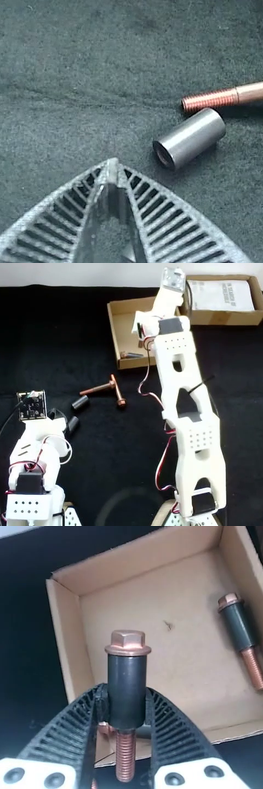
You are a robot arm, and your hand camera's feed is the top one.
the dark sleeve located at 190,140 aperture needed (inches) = 0.7
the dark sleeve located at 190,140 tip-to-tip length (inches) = 1.4
